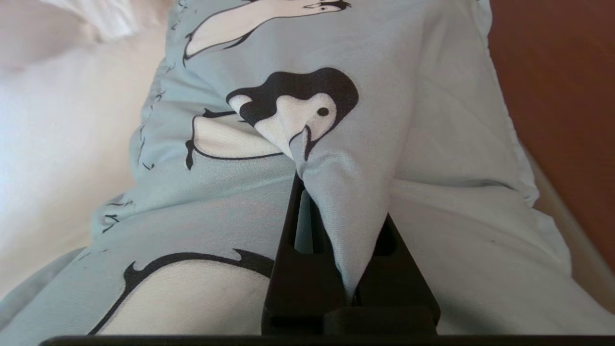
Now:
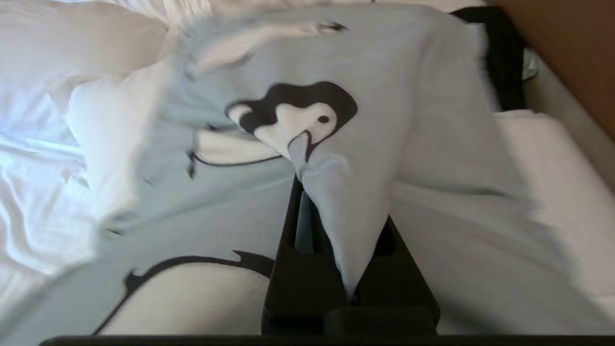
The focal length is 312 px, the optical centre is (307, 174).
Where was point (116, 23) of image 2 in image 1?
[15, 13]
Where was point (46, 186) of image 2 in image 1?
out of view
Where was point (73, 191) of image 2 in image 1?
out of view
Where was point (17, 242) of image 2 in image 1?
out of view
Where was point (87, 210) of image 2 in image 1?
out of view
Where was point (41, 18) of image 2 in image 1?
out of view
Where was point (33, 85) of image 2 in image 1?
out of view
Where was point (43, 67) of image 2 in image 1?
out of view
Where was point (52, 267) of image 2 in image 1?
out of view
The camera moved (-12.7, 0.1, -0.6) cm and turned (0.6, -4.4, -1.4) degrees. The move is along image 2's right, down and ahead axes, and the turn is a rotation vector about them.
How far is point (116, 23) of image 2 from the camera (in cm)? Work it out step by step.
Same point in image 1: (15, 13)
Lens distortion: small
Without the rotation = (15, 13) rotated by (-0.6, 4.4, 1.4) degrees = (62, 21)
Shift in x = 62 − 116 = -54 px
Pixels from centre = 62 − 307 = -245 px
Depth = (focal length × move right − pixels from centre × move ahead) / shift = (312 × (-12.7) − (-245) × (-0.6)) / (-54) = (-3962.4 − 147) / (-54) = -4109.4 / (-54) = 76.1 cm
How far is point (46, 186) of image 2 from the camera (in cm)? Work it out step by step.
Same point in image 1: out of view, so can't triangulate
Depth by eye ≈ 66.7 cm
